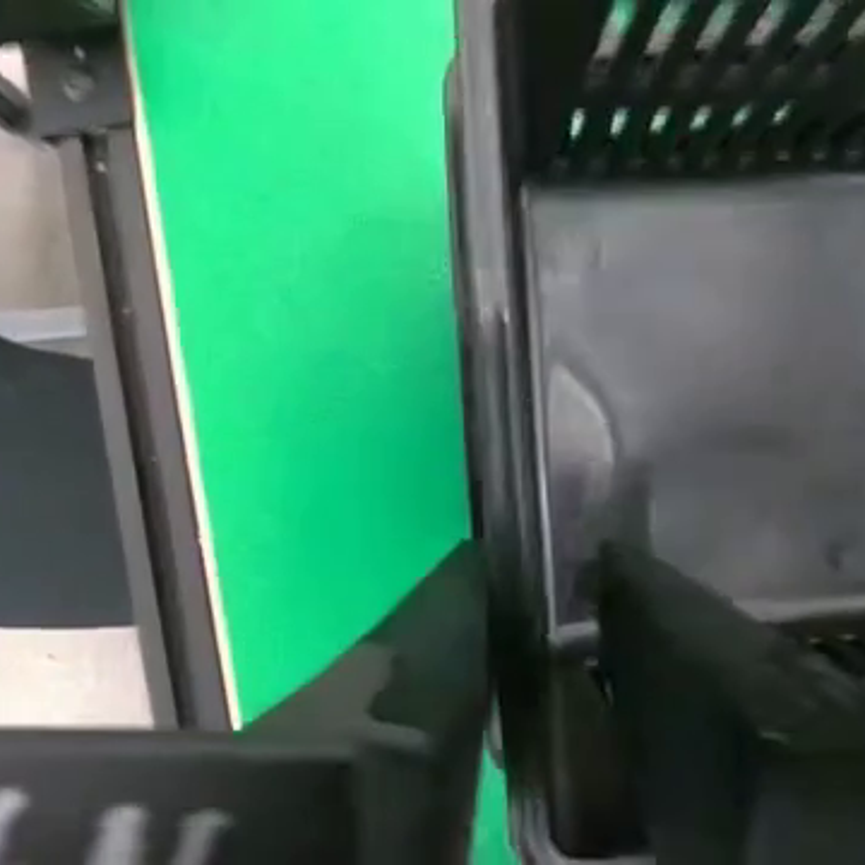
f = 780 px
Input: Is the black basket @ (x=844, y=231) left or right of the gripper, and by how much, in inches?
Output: 3 in right.
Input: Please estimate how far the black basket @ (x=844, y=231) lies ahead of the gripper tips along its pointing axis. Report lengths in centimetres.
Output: ~9 cm.
